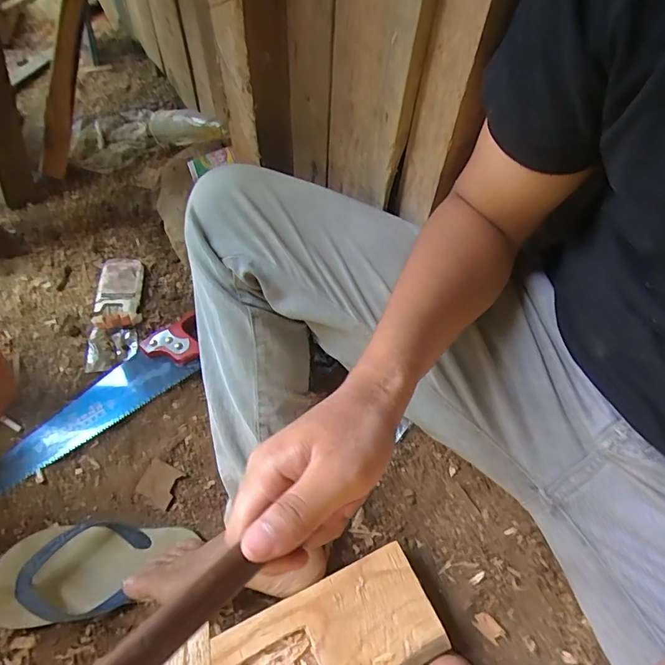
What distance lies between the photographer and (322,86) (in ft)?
1.566

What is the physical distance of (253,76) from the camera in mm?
519

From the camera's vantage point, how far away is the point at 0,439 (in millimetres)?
621

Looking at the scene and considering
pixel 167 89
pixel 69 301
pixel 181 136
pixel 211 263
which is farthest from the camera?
pixel 167 89

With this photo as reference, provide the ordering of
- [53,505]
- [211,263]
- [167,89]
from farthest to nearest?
[167,89] > [53,505] > [211,263]

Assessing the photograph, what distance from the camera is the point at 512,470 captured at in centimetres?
36.9

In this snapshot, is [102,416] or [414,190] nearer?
[414,190]

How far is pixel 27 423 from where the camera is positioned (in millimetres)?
630

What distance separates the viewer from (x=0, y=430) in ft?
2.044

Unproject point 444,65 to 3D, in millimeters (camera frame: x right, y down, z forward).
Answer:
(86, -205, 347)

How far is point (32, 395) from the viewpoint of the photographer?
647 millimetres

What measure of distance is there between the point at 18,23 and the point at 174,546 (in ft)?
4.217

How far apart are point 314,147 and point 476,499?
1.608ft

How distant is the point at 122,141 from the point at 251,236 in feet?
2.229

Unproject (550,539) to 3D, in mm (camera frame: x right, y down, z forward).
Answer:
(183, 173, 377)

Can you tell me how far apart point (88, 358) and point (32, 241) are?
0.264 metres

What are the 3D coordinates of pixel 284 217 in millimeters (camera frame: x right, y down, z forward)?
(-43, -103, 405)

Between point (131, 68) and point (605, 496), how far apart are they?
4.014ft

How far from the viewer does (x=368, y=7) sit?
36.3cm

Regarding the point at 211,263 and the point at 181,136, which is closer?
the point at 211,263

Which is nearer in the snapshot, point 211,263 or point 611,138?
point 611,138

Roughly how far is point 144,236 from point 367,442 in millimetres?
677

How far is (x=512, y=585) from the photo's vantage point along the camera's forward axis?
0.531m
